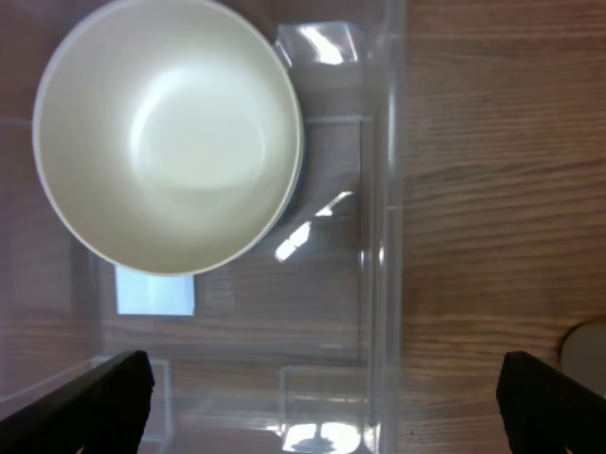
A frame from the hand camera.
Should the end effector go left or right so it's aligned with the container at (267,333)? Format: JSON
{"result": "left"}

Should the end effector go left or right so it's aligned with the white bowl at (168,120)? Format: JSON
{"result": "left"}

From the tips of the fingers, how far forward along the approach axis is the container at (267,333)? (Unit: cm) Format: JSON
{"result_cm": 20.7}

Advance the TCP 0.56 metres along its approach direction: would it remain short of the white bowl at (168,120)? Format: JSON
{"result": false}

